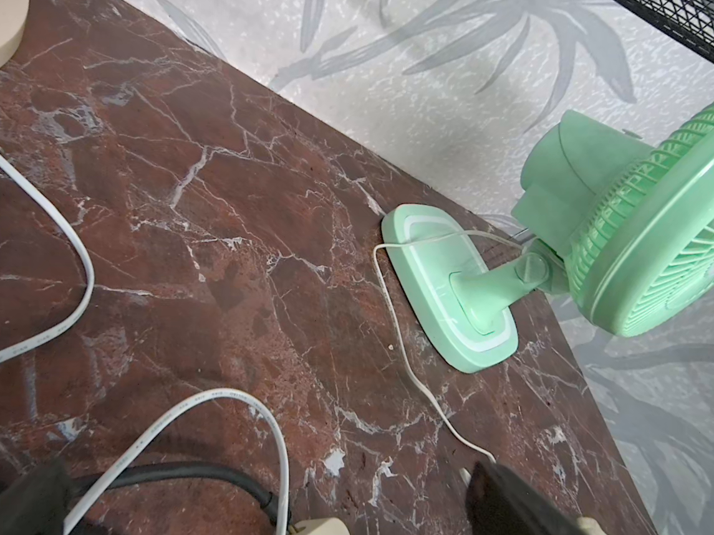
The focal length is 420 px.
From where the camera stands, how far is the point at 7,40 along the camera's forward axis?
0.22 metres

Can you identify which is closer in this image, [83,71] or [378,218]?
[83,71]

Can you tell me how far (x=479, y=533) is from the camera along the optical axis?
0.336 feet

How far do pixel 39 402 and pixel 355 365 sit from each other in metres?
0.23

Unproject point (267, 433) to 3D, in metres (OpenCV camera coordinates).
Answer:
(-0.058, 0.098, 0.263)

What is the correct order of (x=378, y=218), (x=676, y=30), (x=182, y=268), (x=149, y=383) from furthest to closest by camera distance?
(x=378, y=218)
(x=676, y=30)
(x=182, y=268)
(x=149, y=383)

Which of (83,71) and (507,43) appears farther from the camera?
(507,43)

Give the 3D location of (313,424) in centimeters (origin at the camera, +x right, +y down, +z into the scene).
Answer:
(-3.3, 10.1, 29.5)

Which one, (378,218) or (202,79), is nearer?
(202,79)

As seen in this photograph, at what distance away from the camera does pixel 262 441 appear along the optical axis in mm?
258

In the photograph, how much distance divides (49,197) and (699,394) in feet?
2.78

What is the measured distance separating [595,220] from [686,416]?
490mm

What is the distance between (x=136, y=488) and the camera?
192 millimetres

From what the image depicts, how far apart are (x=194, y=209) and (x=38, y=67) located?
0.14 meters

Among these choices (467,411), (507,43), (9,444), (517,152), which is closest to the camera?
(9,444)

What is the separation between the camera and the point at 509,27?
535 millimetres

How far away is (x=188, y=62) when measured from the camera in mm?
375

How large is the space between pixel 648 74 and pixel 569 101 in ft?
0.33

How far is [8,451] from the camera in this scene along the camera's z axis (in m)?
0.16

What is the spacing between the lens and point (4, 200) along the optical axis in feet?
0.65

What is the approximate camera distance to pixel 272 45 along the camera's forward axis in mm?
461

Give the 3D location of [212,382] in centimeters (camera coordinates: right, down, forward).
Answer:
(-9.0, 6.6, 24.8)

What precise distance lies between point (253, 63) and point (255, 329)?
0.32m
